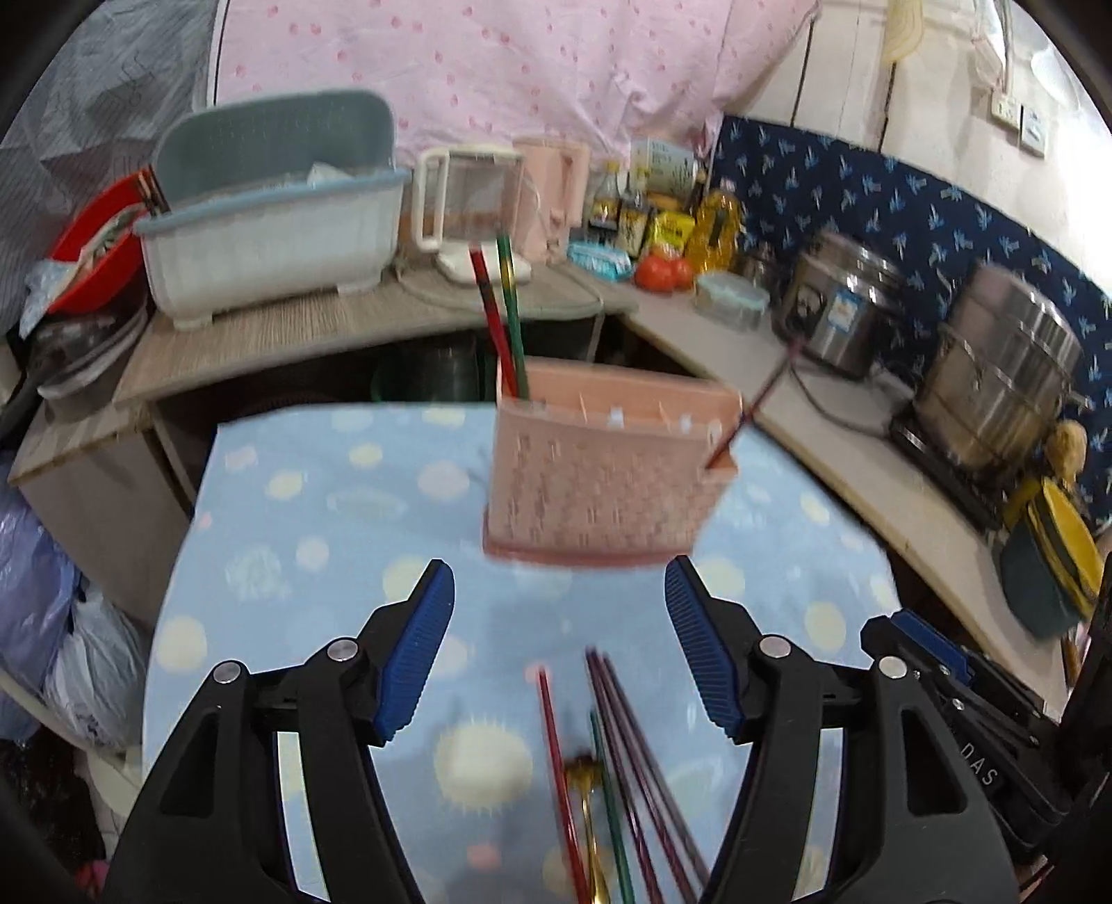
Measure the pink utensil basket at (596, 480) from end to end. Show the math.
Actual span ≈ 16.0 cm
Edge pixels: (602, 567), (625, 368)
Span in pixels = √((625 - 602)² + (567 - 368)²) = 200 px
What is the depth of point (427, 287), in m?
0.597
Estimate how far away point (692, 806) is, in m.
0.198
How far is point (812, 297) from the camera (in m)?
0.675
